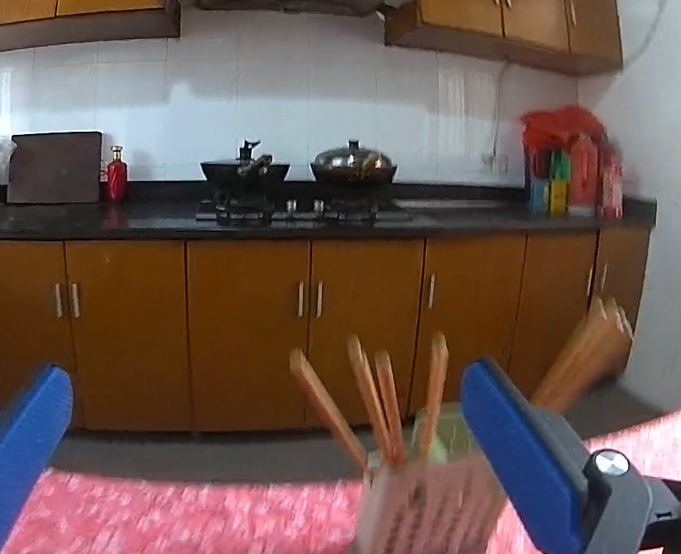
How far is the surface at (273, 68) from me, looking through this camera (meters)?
The surface at (273, 68) sits about 1.834 meters away.
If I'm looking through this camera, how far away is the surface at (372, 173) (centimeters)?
164.1 centimeters or so.
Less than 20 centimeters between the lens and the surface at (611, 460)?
Yes.
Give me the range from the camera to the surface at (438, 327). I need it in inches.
Approximately 64.6 inches.
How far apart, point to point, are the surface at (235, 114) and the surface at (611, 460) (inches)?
Looks like 77.1 inches.
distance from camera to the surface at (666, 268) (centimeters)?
Somewhere near 175.1 centimeters.
